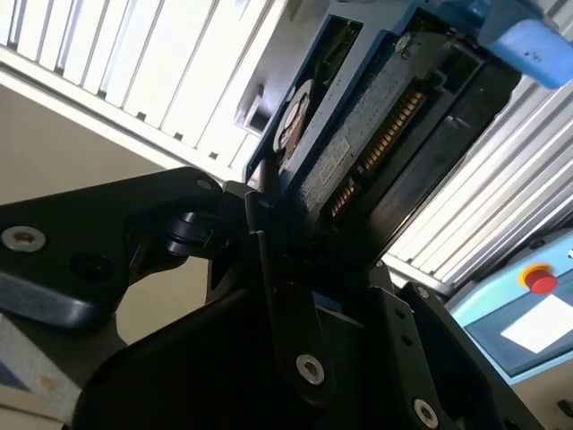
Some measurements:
Out of the spot at (232, 221) and the spot at (266, 146), which one is the farther away? Reply in plain English.

Comparing the spot at (266, 146) and the spot at (232, 221), the more distant object is the spot at (266, 146).

Along the viewing direction, how far away is the spot at (386, 200)? Answer in millimeters. Reply in plain English.

By my estimate, the spot at (386, 200) is 102 millimeters from the camera.

Please compute the straight-line distance between the spot at (232, 221) and the spot at (101, 106). Answer in millimeters. Reply in plain English.

Taking depth into account, the spot at (232, 221) and the spot at (101, 106) are 310 millimeters apart.

